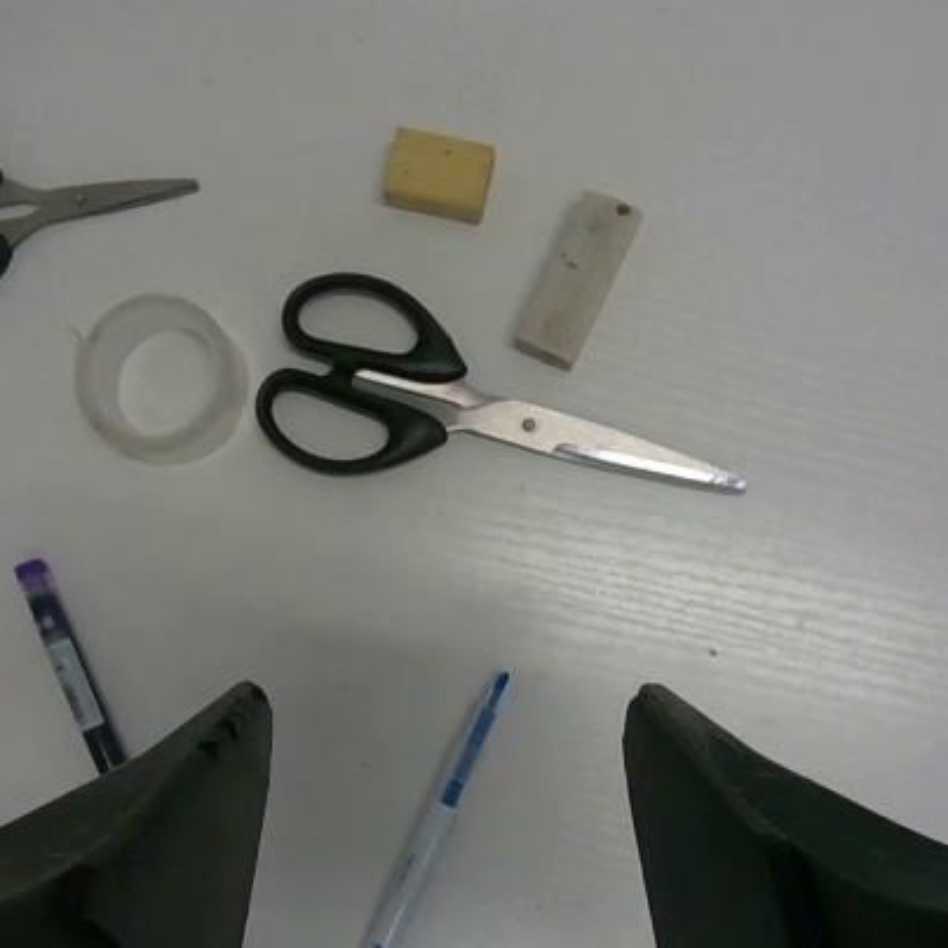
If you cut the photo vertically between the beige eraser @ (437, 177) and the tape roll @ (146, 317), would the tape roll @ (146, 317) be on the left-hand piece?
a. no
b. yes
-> b
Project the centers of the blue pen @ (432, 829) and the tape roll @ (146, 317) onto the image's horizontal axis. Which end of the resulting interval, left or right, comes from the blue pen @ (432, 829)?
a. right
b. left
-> a
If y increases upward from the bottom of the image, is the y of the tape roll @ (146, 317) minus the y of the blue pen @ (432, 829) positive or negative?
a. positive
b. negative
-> a
